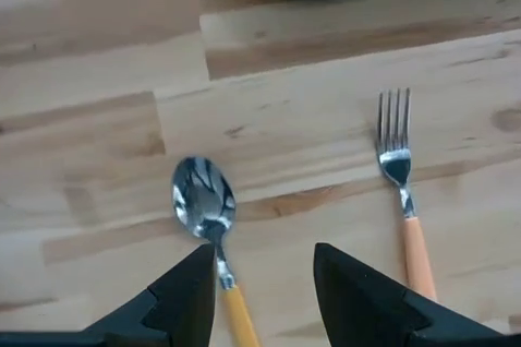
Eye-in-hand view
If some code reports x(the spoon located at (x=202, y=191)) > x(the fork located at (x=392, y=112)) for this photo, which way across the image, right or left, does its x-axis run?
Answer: Left
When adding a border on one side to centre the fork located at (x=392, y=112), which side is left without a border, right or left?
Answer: Left
